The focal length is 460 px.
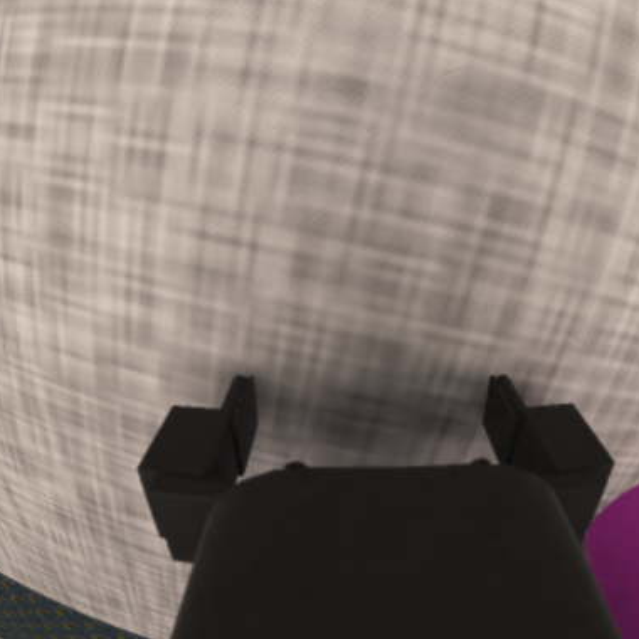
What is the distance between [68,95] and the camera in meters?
0.114

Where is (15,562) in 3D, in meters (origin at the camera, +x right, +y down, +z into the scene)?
(-0.202, 0.166, 0.236)

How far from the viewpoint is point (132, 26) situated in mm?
104

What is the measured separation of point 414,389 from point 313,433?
0.037 meters

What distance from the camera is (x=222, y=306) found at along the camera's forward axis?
0.448 feet

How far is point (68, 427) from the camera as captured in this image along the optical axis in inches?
6.63

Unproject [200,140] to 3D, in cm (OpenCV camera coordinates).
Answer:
(-3.3, -4.8, 11.7)

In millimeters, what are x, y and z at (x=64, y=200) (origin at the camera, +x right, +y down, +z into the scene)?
(-81, -36, 128)

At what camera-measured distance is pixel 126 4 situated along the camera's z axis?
0.333 feet

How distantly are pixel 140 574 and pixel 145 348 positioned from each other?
0.476 ft

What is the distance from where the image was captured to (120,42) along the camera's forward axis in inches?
4.19

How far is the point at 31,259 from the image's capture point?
0.138m

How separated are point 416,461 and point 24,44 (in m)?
0.191

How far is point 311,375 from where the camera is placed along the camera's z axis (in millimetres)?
143

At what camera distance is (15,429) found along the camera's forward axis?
0.576 feet
